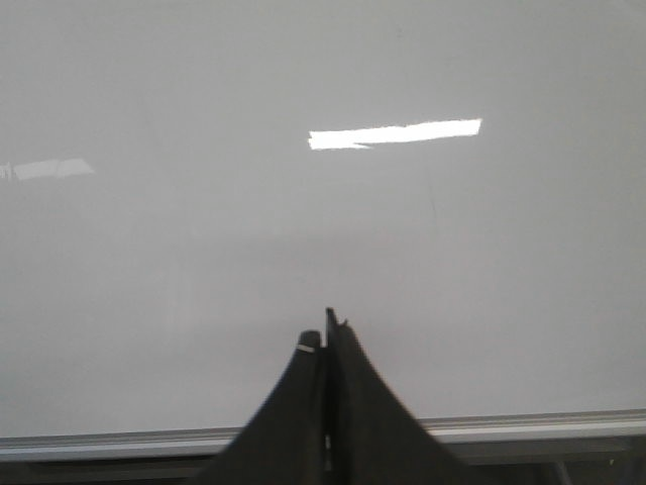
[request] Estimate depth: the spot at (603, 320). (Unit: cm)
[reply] 34.3 cm
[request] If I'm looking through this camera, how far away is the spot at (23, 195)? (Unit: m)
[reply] 0.359 m
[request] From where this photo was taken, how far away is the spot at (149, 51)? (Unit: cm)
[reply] 34.1 cm
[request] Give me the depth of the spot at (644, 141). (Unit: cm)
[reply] 32.6 cm
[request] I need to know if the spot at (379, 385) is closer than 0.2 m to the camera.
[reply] Yes
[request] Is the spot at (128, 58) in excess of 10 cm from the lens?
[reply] Yes
